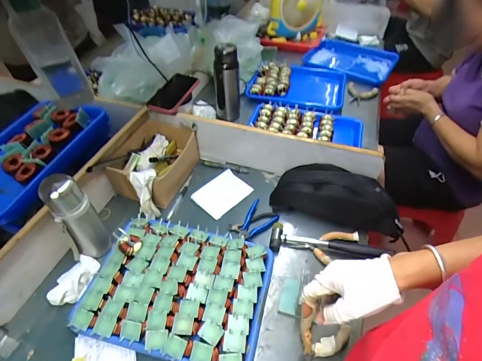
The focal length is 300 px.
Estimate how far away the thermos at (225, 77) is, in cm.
91.8
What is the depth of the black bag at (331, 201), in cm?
68.1
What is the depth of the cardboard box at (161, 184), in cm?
75.9
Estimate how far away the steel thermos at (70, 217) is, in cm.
58.2
